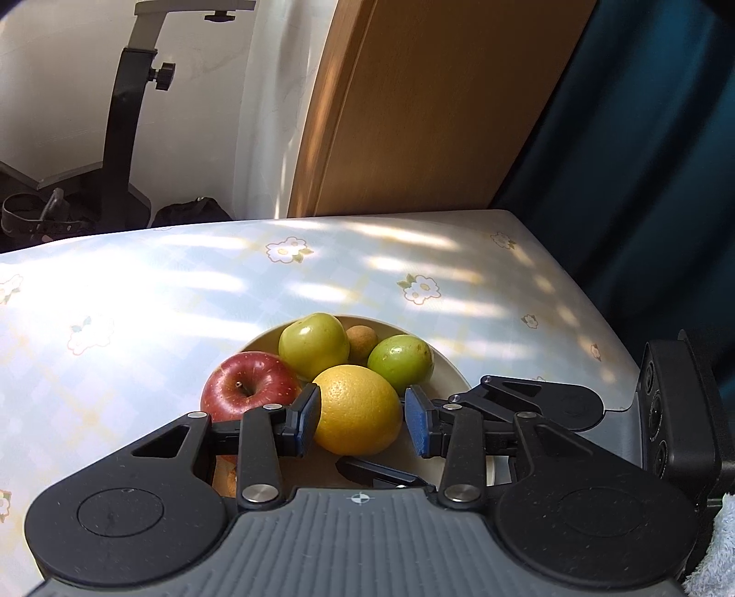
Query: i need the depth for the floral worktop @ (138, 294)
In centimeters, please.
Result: 24.7 cm
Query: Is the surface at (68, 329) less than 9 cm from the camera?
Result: nope
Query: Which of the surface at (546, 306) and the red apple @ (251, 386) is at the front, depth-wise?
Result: the red apple @ (251, 386)
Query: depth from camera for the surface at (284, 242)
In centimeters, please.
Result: 33.4 cm
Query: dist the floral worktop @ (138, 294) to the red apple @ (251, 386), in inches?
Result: 6.3 in
